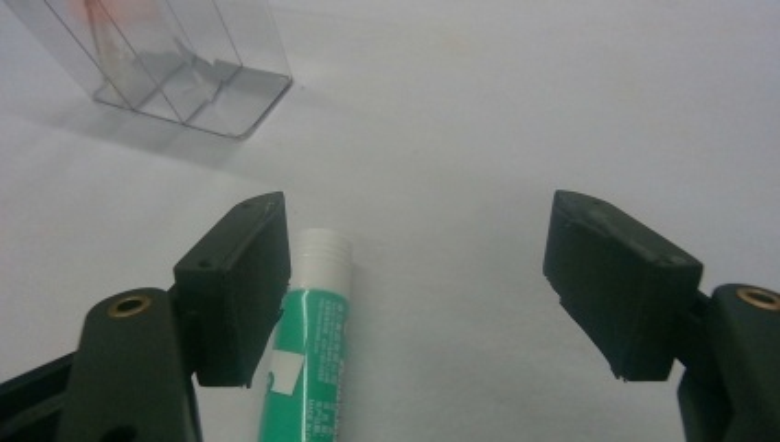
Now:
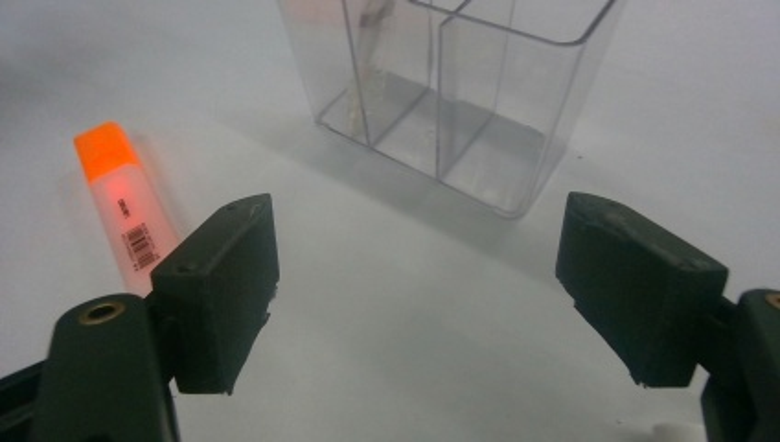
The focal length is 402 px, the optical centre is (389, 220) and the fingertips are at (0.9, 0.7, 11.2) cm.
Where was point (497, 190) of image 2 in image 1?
[235, 123]
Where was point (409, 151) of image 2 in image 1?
[167, 108]
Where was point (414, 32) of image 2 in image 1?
out of view
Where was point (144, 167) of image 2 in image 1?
out of view
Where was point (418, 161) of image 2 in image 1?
[171, 113]
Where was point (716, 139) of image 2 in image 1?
[413, 58]
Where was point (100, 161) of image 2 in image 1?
out of view
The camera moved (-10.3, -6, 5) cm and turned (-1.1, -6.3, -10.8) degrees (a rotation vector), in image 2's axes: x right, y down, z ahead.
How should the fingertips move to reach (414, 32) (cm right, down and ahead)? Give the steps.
Match in image 1: out of view, so can't triangulate
Estimated depth ≈ 13.6 cm
Right of the camera = (x - centre x) * depth / focal length = (414 - 389) * 13.6 / 402 = 0.8 cm
Down from the camera = (y - centre y) * depth / focal length = (32 - 220) * 13.6 / 402 = -6.4 cm
From the fingertips = (right, down, depth) - fingertips = (0.8, -6.4, 13.6) - (0.9, 0.7, 11.2) = (-0.1, -7.1, 2.4) cm
Is that point where the fingertips would close? no
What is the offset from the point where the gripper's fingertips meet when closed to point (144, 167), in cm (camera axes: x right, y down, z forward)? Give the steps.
Match in image 1: out of view, so can't triangulate
Estimated depth ≈ 21.6 cm
Right of the camera = (x - centre x) * depth / focal length = (144 - 389) * 21.6 / 402 = -13.2 cm
Down from the camera = (y - centre y) * depth / focal length = (167 - 220) * 21.6 / 402 = -2.8 cm
From the fingertips = (right, down, depth) - fingertips = (-13.2, -2.8, 21.6) - (0.9, 0.7, 11.2) = (-14.1, -3.5, 10.4) cm
Is that point where the fingertips would close? no
